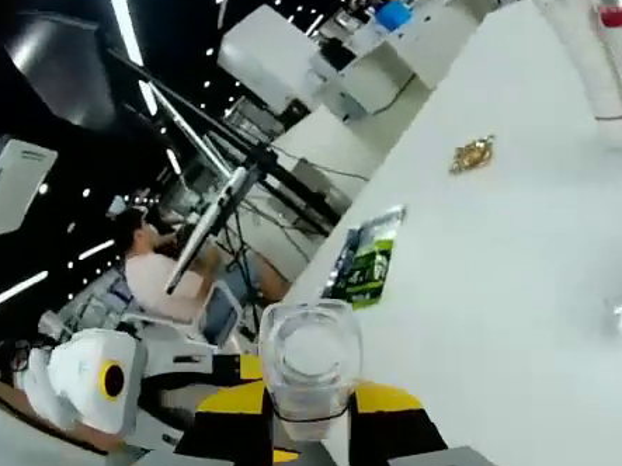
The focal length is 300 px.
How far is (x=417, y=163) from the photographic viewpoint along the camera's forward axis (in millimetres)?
440

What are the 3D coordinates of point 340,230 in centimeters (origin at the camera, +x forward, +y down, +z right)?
(49.5, -0.4, 4.9)

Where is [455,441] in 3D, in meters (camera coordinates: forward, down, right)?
(0.144, 0.137, 0.098)

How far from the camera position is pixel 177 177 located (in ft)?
15.045

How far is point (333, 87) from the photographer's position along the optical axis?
3.856 m

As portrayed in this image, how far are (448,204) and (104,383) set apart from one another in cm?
36.7

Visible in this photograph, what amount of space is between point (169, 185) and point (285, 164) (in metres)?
3.405

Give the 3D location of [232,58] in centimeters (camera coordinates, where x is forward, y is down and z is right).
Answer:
(411.8, -286.5, -125.9)

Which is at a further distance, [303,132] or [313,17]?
[313,17]

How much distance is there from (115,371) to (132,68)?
702 mm

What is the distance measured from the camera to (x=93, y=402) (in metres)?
0.120

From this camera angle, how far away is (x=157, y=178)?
4.554 metres

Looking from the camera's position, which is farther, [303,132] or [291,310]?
[303,132]

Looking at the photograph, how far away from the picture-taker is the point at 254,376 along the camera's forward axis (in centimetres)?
19.8

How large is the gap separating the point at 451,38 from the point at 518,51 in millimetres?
2224

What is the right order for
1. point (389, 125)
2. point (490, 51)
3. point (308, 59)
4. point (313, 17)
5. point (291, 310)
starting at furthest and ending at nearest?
point (313, 17), point (308, 59), point (389, 125), point (490, 51), point (291, 310)

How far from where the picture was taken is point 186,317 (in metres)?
1.359

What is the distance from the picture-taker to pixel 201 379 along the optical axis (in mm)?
195

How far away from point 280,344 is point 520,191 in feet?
0.920

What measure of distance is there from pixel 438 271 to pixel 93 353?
29.3 centimetres

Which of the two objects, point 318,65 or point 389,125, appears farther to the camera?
point 318,65

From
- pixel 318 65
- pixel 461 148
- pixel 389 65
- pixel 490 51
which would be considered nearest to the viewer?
pixel 461 148

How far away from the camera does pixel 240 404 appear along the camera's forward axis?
82 millimetres
